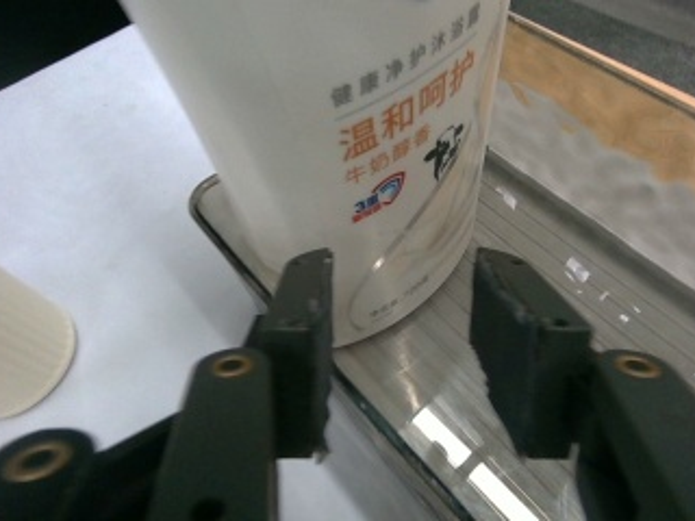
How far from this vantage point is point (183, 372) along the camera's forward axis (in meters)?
0.210

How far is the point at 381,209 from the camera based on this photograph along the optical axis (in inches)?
5.22

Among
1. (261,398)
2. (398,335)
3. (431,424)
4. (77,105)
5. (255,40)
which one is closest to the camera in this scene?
(261,398)

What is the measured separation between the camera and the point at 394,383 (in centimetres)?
19.6

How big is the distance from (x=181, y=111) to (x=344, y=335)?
19.9cm

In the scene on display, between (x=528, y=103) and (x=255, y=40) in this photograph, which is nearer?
(x=255, y=40)

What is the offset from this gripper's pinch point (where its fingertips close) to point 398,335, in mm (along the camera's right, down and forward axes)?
(10, 26, 94)

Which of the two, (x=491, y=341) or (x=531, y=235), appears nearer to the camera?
(x=491, y=341)

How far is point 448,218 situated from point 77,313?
185mm

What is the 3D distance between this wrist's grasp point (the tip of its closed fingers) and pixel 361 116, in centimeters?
4.0

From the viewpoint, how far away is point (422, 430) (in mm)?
185

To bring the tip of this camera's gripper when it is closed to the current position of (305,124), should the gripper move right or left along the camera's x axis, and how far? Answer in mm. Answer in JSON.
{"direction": "left", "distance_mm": 21}

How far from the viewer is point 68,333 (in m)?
0.222

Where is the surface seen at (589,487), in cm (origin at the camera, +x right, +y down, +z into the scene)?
(3.7, 3.4, 7.0)

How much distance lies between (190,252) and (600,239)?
20.2 cm

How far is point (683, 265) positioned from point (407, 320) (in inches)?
4.82

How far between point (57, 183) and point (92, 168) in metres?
0.021

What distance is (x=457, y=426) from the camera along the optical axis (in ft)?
0.604

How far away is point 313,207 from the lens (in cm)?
11.7

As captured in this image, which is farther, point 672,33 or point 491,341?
point 672,33

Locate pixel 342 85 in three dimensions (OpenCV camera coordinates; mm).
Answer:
(-1, -36, 97)

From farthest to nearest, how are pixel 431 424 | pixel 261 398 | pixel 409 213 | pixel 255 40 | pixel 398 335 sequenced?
pixel 398 335
pixel 431 424
pixel 409 213
pixel 255 40
pixel 261 398

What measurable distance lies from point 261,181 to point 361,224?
3.1 centimetres

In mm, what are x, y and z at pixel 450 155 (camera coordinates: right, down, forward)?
(30, -31, 136)

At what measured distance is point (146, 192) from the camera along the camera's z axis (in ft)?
0.884

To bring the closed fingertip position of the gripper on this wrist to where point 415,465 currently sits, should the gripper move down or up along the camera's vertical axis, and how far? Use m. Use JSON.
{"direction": "down", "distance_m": 0.041}

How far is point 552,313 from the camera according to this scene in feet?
0.254
